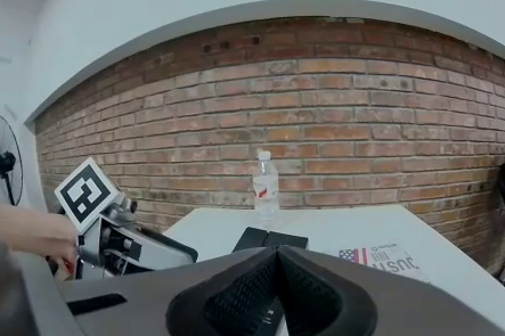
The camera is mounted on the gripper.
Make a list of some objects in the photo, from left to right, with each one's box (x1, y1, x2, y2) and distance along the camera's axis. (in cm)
1. black box: [233, 227, 268, 252], 29.4 cm
2. clear plastic bottle: [253, 151, 279, 230], 45.4 cm
3. black box: [263, 231, 308, 249], 28.0 cm

